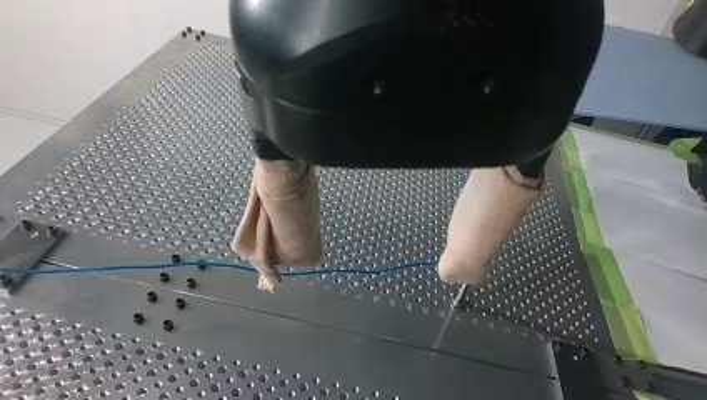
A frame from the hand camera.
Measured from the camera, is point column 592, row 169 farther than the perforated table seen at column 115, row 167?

Yes

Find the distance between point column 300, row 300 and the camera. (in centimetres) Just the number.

57.4

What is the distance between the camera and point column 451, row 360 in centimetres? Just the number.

54.9

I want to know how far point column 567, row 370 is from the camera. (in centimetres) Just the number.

56.5

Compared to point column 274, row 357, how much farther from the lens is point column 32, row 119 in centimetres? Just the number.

135.3

